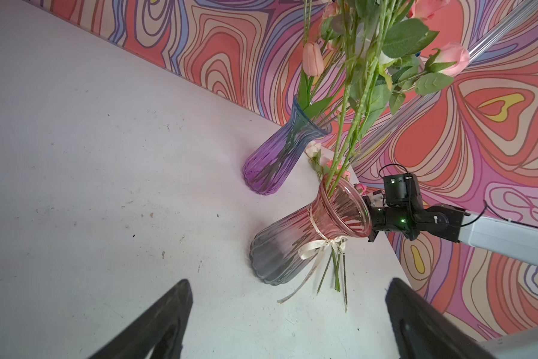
**If the purple vase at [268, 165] were slid left in the camera's view with the gripper held still, would the two get closer?**
no

**In the camera view, which side of the purple vase, right or left, faces away from the gripper?**
left

